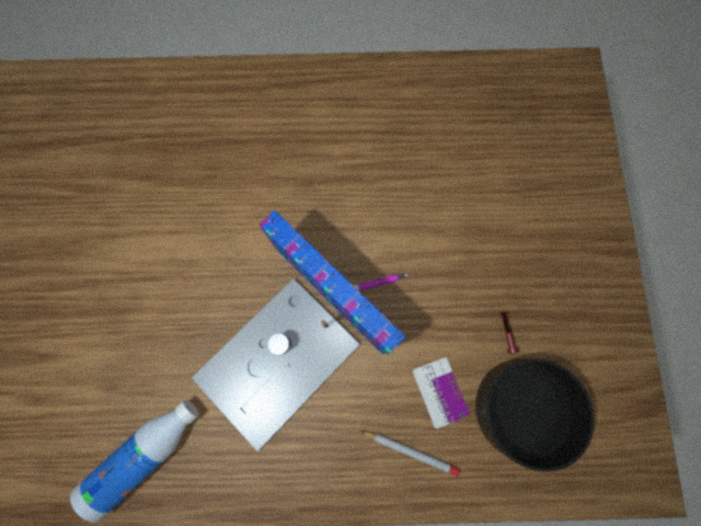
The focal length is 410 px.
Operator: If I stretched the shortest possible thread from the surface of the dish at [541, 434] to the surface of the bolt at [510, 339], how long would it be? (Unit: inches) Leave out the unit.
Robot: 0.3
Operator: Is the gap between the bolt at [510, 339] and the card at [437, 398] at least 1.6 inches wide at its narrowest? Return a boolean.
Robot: true
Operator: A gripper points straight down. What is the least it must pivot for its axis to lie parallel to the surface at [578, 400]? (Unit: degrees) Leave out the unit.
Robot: 0
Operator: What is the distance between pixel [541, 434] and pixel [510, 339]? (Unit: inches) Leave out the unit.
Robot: 5.3
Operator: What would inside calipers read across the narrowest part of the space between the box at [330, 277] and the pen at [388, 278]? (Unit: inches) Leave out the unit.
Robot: 0.4
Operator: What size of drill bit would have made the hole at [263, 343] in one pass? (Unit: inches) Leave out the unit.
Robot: 0.5
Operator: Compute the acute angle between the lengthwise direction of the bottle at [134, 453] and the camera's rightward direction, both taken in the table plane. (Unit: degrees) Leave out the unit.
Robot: 44
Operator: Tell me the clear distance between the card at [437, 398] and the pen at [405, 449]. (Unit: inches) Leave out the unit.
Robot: 1.5
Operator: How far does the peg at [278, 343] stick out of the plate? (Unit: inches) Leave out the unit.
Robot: 1.5
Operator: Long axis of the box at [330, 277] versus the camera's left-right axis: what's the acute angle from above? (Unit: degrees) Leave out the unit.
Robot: 44
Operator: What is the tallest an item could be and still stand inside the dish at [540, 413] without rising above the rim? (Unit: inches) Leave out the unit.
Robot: 1.8
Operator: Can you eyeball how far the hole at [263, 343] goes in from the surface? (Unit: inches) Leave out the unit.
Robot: 0.3
